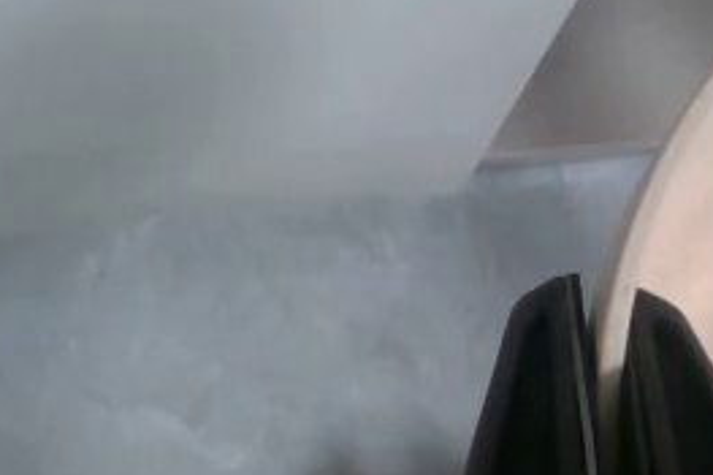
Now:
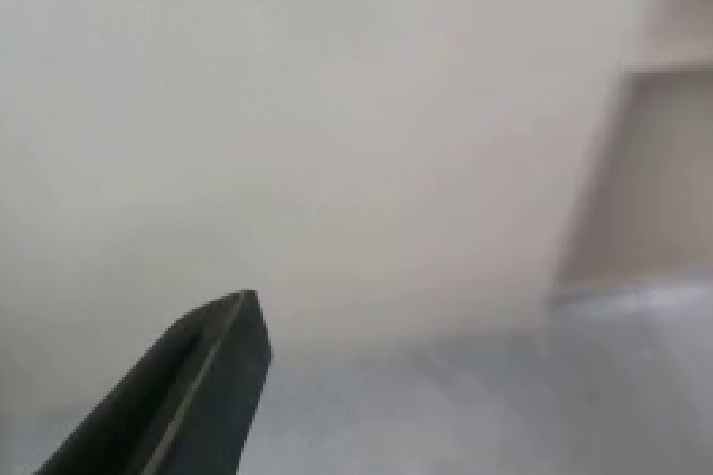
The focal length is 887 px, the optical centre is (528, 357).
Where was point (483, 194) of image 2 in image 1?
[443, 61]
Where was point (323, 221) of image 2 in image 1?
[280, 73]
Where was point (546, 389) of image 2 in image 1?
[462, 255]
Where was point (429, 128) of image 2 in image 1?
out of view
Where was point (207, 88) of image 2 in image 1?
out of view
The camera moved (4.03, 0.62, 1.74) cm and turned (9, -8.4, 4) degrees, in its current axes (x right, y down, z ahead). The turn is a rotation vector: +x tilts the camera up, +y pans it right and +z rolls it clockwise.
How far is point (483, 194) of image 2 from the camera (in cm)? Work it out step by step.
Same point in image 1: (443, 61)
Lens distortion: small
Corrected for the turn = (443, 61) rotated by (-9, 8.4, -4) degrees = (559, 212)
Disparity in x = 559 − 483 = 76 px
Pixels from centre = 559 − 528 = 31 px
Depth = (focal length × move right − pixels from centre × move ahead) / disparity = (887 × 4.03 − 31 × 1.74) / 76 = (3574.61 − 53.94) / 76 = 3520.67 / 76 = 46.3 cm
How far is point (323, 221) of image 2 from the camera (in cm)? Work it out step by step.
Same point in image 1: (280, 73)
Lens distortion: small
Corrected for the turn = (280, 73) rotated by (-9, 8.4, -4) degrees = (409, 239)
Disparity in x = 409 − 323 = 86 px
Pixels from centre = 409 − 528 = -119 px
Depth = (focal length × move right − pixels from centre × move ahead) / disparity = (887 × 4.03 − (-119) × 1.74) / 86 = (3574.61 − (-207.06)) / 86 = 3781.67 / 86 = 44.0 cm
